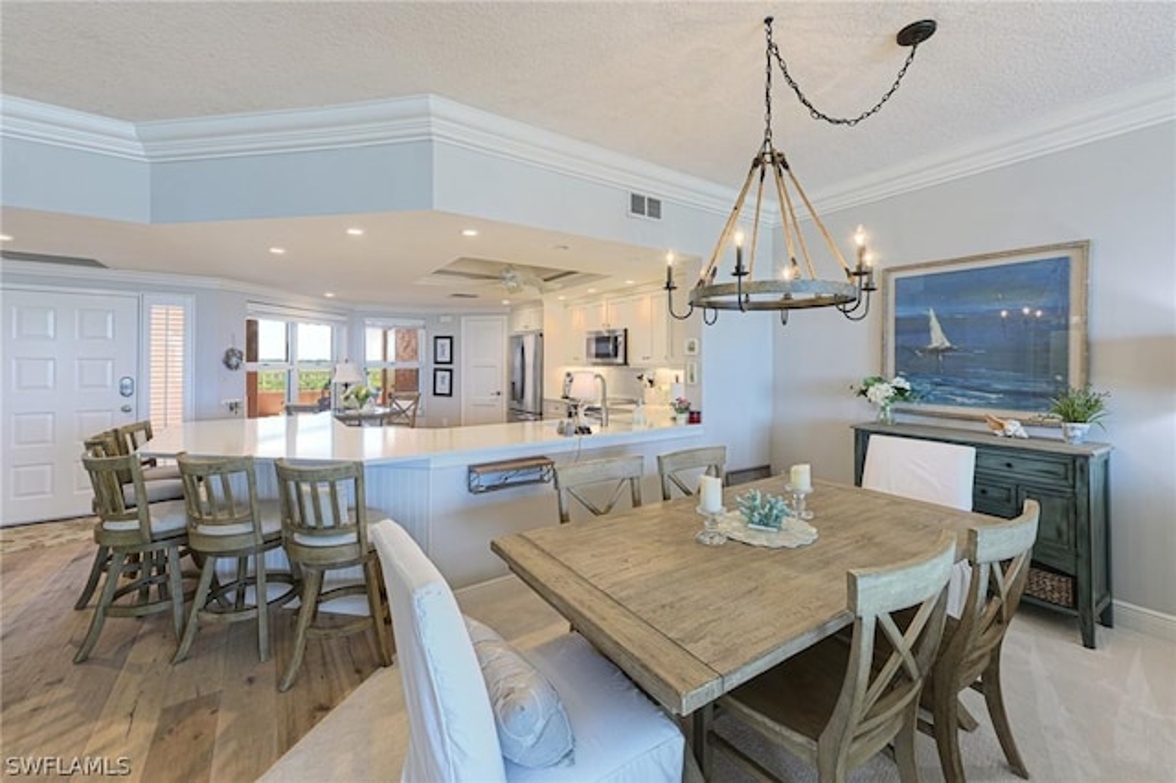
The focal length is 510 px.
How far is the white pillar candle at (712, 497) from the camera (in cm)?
209.4
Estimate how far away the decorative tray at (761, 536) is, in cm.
198.4
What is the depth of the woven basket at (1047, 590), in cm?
268.6
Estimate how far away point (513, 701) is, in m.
1.20
